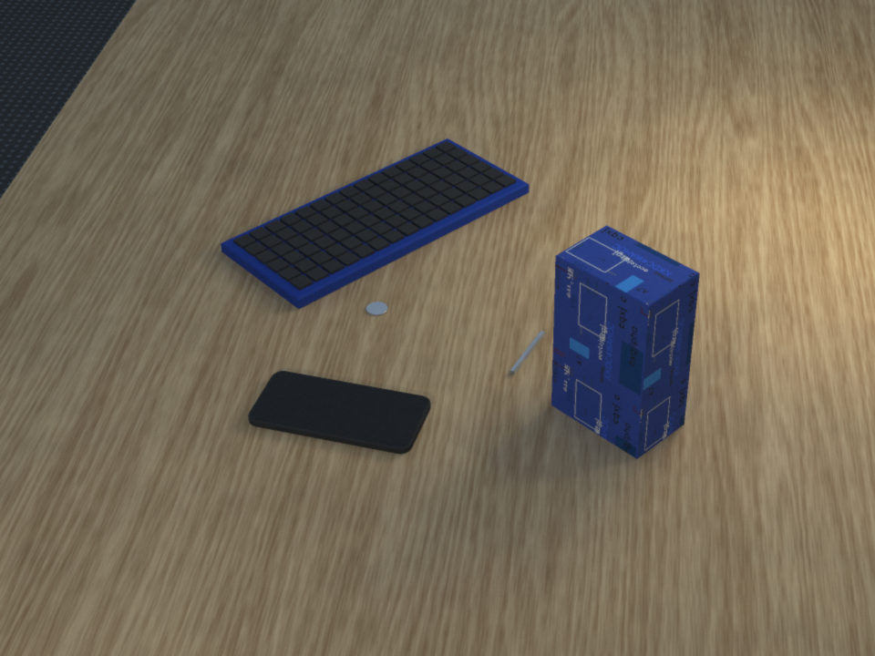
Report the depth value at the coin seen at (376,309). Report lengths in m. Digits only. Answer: 1.37
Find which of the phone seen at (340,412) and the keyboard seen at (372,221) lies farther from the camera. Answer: keyboard
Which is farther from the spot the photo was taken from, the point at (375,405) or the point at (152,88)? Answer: point at (152,88)
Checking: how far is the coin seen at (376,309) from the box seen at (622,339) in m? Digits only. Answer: 0.31
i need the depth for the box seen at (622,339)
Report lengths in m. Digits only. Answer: 1.14
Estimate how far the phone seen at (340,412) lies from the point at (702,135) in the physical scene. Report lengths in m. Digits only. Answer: 0.60
